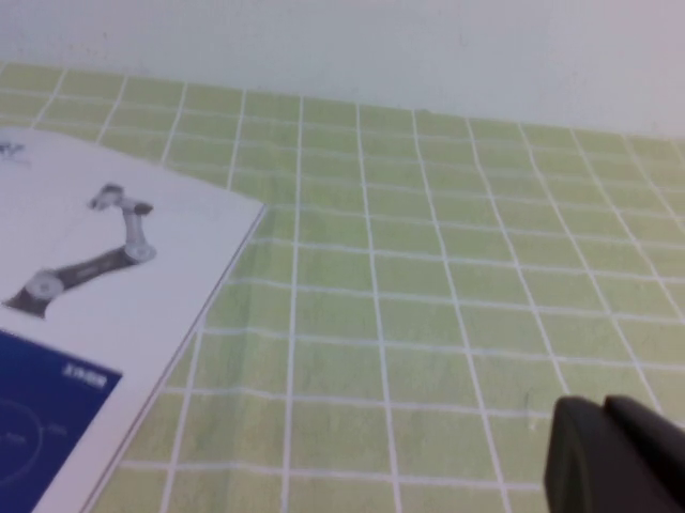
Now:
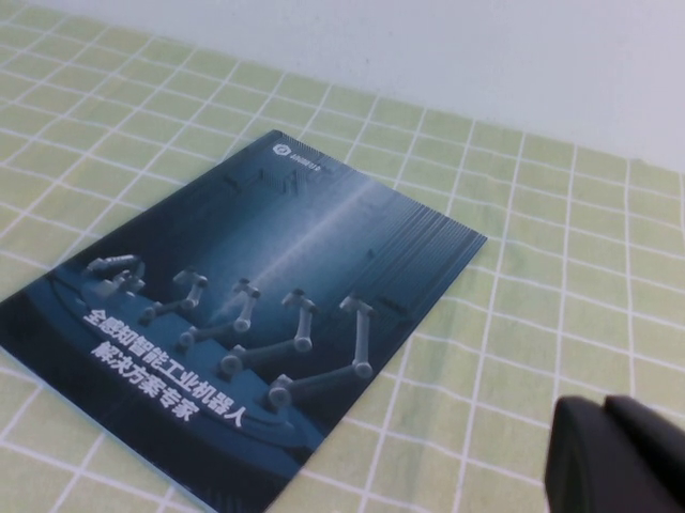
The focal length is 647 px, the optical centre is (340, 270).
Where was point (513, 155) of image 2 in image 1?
[293, 120]
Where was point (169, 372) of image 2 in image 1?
out of view
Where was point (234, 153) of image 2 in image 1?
out of view
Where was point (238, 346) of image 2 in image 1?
out of view
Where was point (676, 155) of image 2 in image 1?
[459, 99]
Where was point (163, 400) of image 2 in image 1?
out of view
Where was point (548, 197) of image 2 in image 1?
[339, 157]
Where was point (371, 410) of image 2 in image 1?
[155, 441]
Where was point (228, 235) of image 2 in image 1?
out of view
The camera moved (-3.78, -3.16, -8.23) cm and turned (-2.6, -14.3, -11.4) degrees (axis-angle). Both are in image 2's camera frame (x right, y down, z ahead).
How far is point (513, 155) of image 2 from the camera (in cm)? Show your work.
Same point in image 1: (293, 120)
Lens distortion: small
Without the rotation = (293, 120) rotated by (2.6, 14.3, 11.4) degrees = (490, 95)
Shift in y = 95 - 155 = -60 px
Pixels from centre = 95 - 270 = -175 px
Depth = (focal length × move down - pixels from centre × move ahead) / shift = (647 × (-3.16) - (-175) × (-8.23)) / (-60) = (-2044.52 - 1440.25) / (-60) = -3484.77 / (-60) = 58.1 cm
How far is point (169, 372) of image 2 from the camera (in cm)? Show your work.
Same point in image 1: out of view, so can't triangulate
Depth by eye ≈ 38.1 cm
